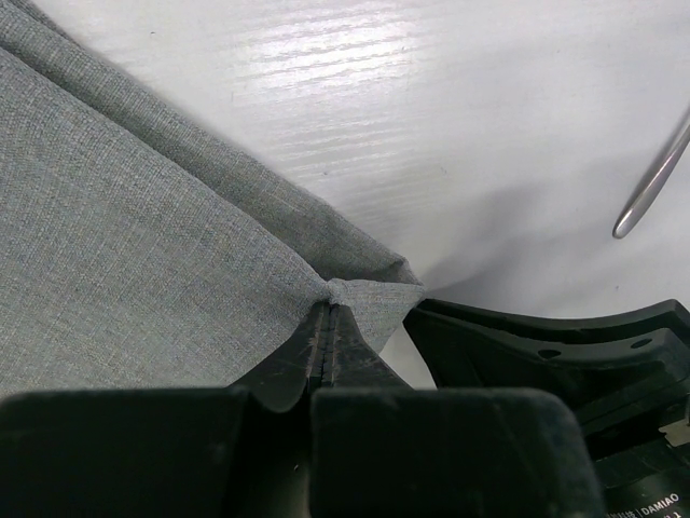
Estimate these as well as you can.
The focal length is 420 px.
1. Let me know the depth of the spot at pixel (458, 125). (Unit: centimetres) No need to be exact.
21 centimetres from the camera.
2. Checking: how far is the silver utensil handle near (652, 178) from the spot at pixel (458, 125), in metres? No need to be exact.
approx 0.15 metres
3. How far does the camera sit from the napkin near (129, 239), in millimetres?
I'd estimate 158 millimetres.
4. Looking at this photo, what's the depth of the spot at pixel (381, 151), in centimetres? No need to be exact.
I'd say 20 centimetres.
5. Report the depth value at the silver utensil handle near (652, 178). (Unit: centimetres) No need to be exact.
27 centimetres.
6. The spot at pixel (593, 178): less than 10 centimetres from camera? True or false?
false
